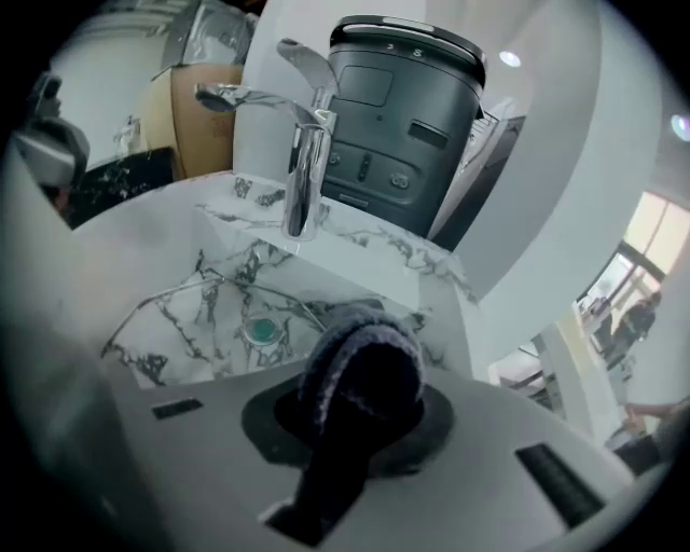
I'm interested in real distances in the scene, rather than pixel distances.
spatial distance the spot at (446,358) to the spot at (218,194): 40.3 cm
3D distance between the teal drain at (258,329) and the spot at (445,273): 27.6 cm
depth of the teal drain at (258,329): 22.7 cm
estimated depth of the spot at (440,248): 21.7 cm
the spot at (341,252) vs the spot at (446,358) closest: the spot at (446,358)
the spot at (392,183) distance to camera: 45.6 cm
